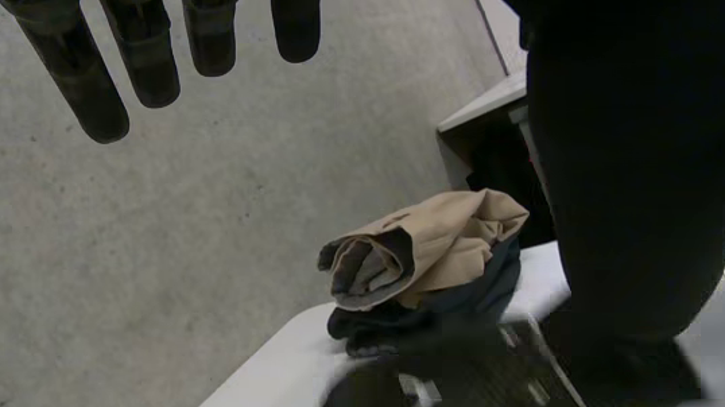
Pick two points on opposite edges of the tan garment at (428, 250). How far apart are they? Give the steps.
Real size ≈ 10.1 cm
Endpoints: (409, 207), (444, 287)
Apparent size = sqrt((444 - 409)^2 + (287 - 207)^2) = 87 px
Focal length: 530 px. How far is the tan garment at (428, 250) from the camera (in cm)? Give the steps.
Depth = focal length * real size / apparent size = 530 * 10.1 / 87 = 61.5 cm
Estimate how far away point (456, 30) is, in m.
2.20
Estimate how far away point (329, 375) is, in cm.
66.5
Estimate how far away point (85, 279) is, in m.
0.71
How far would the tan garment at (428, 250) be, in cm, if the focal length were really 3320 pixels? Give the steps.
Depth = focal length * real size / apparent size = 3320 * 10.1 / 87 = 385.4 cm
